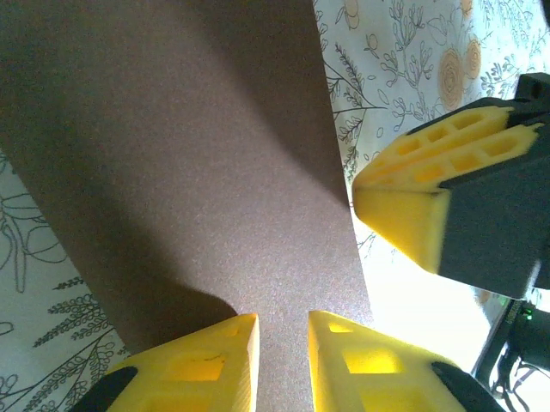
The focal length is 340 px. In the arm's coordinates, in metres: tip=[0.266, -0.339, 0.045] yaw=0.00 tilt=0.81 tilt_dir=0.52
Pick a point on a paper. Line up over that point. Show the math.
Paper: pixel (190, 172)
Going straight down, the gripper lands at: (230, 303)
Offset right in the picture: about -0.014 m
Offset up in the picture: about 0.044 m
Picture right, in the arm's axes = (cos(yaw), sin(yaw)) = (cos(0.00), sin(0.00)) = (1.000, 0.000)
Picture up, in the arm's axes = (-sin(yaw), cos(yaw)) = (0.000, 1.000)
Move = offset right * picture right + offset up * picture up = -0.014 * (1.000, 0.000) + 0.044 * (0.000, 1.000) = (-0.014, 0.044) m
New position = tip + move = (0.266, -0.339) + (-0.014, 0.044) = (0.252, -0.295) m
Distance to move = sqrt((-0.014)^2 + 0.044^2) = 0.046 m
Lined up already (within 0.02 m)? 0.046 >= 0.02, so no
